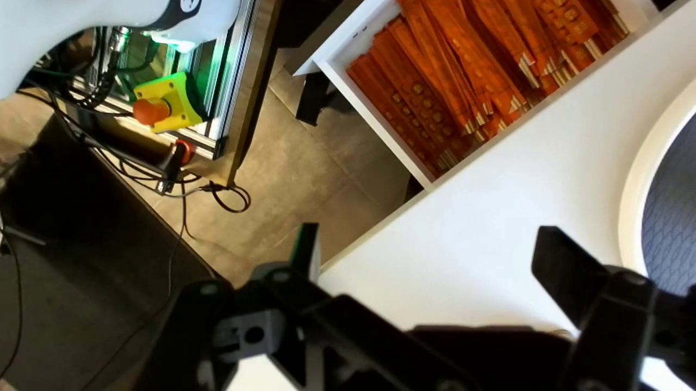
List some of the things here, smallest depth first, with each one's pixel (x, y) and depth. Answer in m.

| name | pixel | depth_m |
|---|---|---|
| round white tray | [658, 142] | 0.432 |
| white drawer | [353, 38] | 0.584 |

